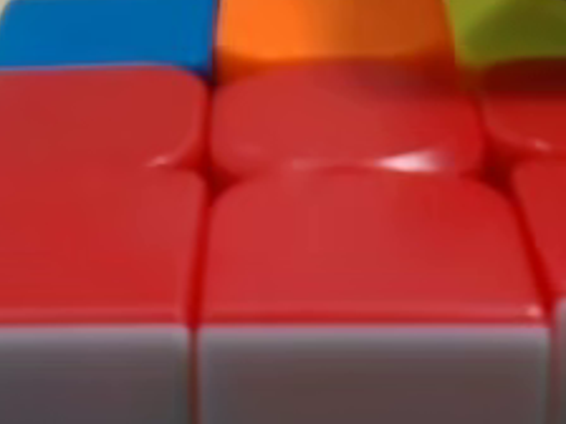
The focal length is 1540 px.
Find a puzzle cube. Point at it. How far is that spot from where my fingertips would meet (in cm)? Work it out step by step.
Where the fingertips would meet: at (348, 406), depth ≈ 12.0 cm
Puzzle cube: at (319, 114), depth ≈ 10.1 cm
Forward = object depth − fingertip depth = 10.1 − 12.0 = -1.9 cm
Right of the fingertips ≈ -0.2 cm
Down from the fingertips ≈ -2.4 cm
Distance = √(forward² + right² + down²) = √((-1.9)² + (-0.2)² + (-2.4)²) = 3.1 cm
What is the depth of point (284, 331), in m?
0.078
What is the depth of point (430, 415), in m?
0.080
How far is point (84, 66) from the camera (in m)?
0.109
